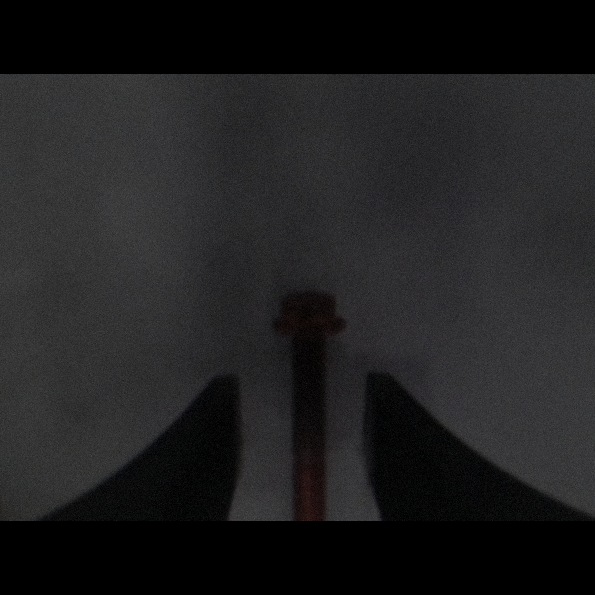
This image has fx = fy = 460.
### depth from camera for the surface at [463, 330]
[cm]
15.0

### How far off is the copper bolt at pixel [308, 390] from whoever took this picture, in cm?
13.3

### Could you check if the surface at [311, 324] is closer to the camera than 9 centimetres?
no

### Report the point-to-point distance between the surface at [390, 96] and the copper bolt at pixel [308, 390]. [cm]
9.3

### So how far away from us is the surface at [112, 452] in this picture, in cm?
14.4

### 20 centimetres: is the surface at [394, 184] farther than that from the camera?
no

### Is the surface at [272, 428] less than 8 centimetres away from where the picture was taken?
no

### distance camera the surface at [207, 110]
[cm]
14.1

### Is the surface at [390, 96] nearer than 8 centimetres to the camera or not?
no

